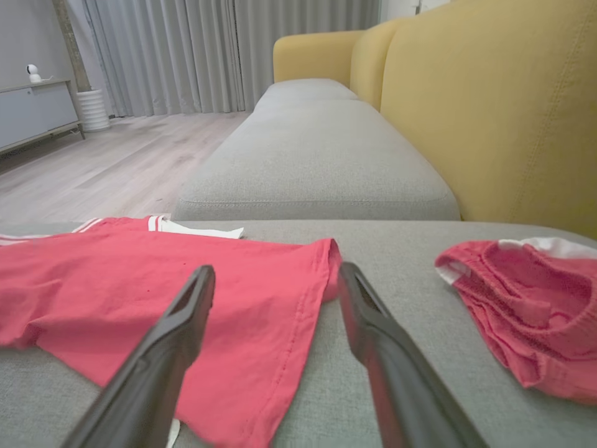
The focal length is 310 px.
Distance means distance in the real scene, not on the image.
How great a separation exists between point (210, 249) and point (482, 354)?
0.236 m

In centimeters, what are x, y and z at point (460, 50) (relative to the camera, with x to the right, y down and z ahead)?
(33.9, -36.5, 69.1)

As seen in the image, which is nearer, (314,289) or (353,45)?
(314,289)

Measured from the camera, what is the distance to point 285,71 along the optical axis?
267.8 cm

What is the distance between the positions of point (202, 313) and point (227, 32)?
3810 mm

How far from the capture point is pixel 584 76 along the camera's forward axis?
42.0 centimetres

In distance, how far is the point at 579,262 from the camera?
267mm

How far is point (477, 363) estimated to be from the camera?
8.12 inches

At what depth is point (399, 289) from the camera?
0.270 metres

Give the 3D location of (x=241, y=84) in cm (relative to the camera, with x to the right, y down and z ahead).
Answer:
(-63.8, -154.1, 348.0)

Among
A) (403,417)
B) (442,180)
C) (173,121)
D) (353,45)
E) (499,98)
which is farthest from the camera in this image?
(173,121)

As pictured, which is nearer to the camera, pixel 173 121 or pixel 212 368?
pixel 212 368

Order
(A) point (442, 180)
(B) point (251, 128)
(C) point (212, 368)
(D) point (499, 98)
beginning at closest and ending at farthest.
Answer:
(C) point (212, 368) < (D) point (499, 98) < (A) point (442, 180) < (B) point (251, 128)

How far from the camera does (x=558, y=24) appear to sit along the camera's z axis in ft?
1.436

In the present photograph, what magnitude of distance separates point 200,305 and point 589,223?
633mm

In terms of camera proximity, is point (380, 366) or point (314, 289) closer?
point (380, 366)

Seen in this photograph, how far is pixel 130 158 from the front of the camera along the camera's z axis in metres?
2.053

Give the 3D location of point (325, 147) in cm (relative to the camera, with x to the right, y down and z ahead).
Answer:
(6.0, -17.5, 72.5)

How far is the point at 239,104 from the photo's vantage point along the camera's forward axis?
3.577 meters

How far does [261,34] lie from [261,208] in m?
3.327

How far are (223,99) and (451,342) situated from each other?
12.335 feet

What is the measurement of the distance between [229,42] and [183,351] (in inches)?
150.24

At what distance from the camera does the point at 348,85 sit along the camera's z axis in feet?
8.440
